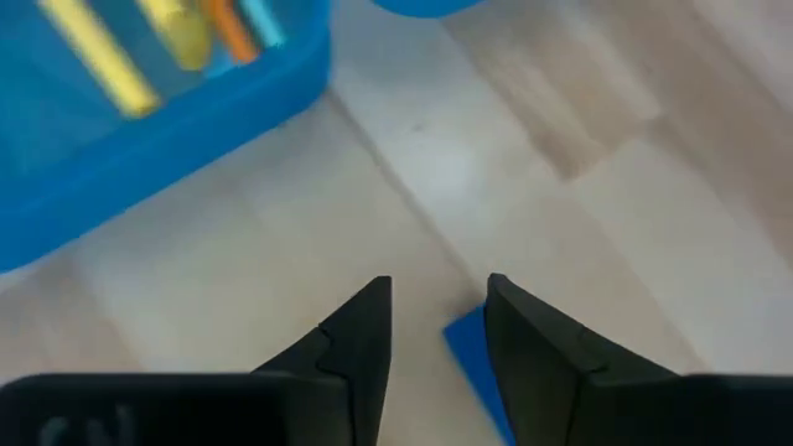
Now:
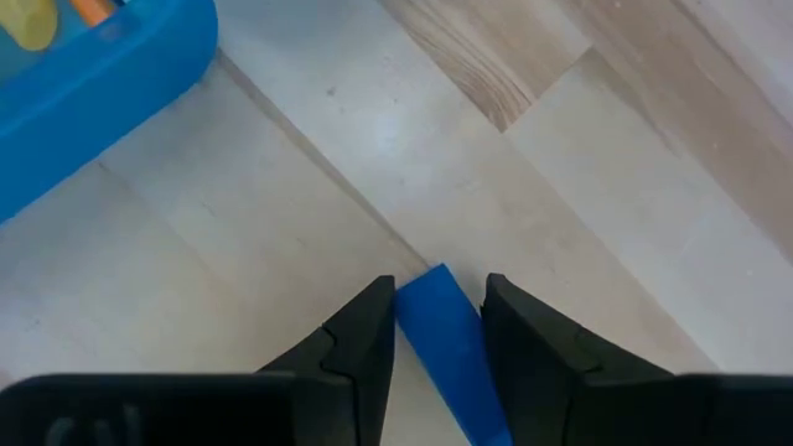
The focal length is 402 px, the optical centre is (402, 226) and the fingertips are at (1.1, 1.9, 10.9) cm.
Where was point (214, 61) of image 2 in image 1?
[323, 94]
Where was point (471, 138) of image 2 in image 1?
[533, 180]
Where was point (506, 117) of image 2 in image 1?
[569, 166]
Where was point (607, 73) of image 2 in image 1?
[674, 140]
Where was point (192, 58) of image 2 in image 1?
[305, 92]
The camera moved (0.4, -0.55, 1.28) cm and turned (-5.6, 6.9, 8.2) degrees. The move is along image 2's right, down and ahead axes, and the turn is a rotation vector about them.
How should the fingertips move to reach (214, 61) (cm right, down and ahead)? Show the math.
In image 1: (323, 94)
Lens distortion: small
Corrected for the turn = (323, 94) rotated by (5.6, -6.9, -8.2) degrees = (245, 61)
Disparity in x = 245 - 214 = 31 px
Pixels from centre = 245 - 402 = -157 px
Depth = (focal length × move right - pixels from centre × move ahead) / disparity = (402 × 0.4 - (-157) × 1.28) / 31 = (160.8 - (-200.96)) / 31 = 361.76 / 31 = 11.7 cm
Right of the camera = (x - centre x) × depth / focal length = (214 - 402) × 11.7 / 402 = -5.5 cm
Down from the camera = (y - centre y) × depth / focal length = (61 - 226) × 11.7 / 402 = -4.8 cm
From the fingertips = (right, down, depth) - fingertips = (-5.5, -4.8, 11.7) - (1.1, 1.9, 10.9) = (-6.6, -6.7, 0.8) cm
Between the fingers? no
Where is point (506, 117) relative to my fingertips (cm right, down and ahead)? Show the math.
In image 1: (569, 166)
Lens distortion: small
Corrected for the turn = (569, 166) rotated by (5.6, -6.9, -8.2) degrees = (505, 109)
Disparity in y = 109 - 117 = -8 px, too small to triangulate
Estimated depth ≈ 12.1 cm
Right of the camera = (x - centre x) × depth / focal length = (506 - 402) × 12.1 / 402 = 3.1 cm
Down from the camera = (y - centre y) × depth / focal length = (117 - 226) × 12.1 / 402 = -3.3 cm
From the fingertips = (right, down, depth) - fingertips = (3.1, -3.3, 12.1) - (1.1, 1.9, 10.9) = (2.0, -5.2, 1.2) cm
Between the fingers? no
